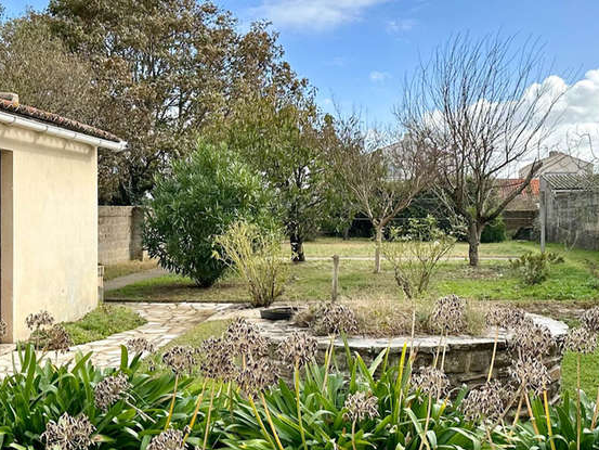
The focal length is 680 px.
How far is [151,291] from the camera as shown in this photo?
12.6 metres

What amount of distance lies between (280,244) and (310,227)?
4992mm

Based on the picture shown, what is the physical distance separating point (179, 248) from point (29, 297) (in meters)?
4.45

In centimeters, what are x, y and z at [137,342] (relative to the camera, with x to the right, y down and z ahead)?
(-73, 53, 323)

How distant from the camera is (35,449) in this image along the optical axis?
2643 mm

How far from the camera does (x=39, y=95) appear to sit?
50.1 feet

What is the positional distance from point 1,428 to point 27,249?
5668 mm

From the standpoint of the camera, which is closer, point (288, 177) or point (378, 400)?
point (378, 400)

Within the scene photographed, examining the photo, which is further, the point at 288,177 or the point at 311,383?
the point at 288,177

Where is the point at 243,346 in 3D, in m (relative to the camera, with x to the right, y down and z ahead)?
(-0.20, 0.44, 2.52)

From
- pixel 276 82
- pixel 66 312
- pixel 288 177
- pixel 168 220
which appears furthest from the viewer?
pixel 276 82

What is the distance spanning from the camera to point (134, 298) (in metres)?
11.8

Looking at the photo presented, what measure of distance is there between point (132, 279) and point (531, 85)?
9110 mm

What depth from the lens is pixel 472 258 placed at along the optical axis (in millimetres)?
13696

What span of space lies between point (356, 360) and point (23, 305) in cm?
596

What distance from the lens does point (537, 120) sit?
519 inches

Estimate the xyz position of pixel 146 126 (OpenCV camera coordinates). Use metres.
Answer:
(-4.03, -2.65, 19.02)

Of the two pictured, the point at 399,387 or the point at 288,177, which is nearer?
the point at 399,387

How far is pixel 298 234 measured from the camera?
16.3m

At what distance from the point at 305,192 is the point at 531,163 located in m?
5.06

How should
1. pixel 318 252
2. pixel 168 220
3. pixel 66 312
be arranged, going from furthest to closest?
pixel 318 252, pixel 168 220, pixel 66 312

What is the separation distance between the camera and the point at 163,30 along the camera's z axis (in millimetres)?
20709

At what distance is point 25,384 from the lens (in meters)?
2.89
